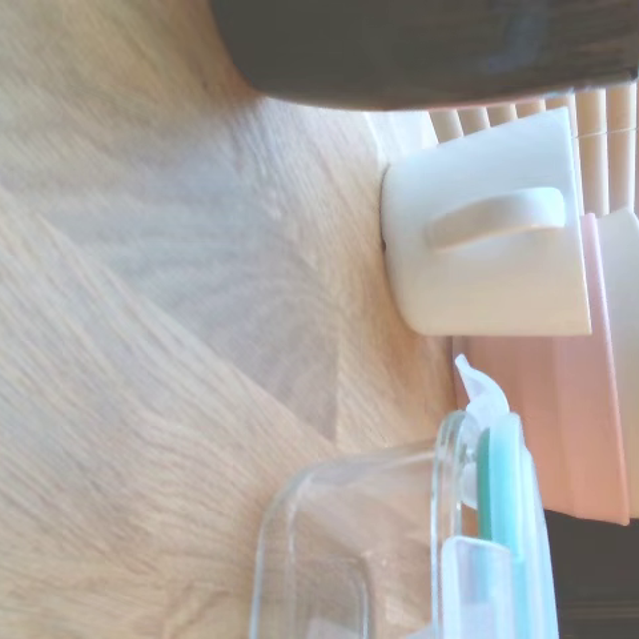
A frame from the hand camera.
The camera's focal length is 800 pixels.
Can I get the width of the white cup, in cm? Format: JSON
Answer:
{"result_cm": 8.4}
Depth to the white cup, please. (in cm) Format: JSON
Answer:
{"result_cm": 33.0}
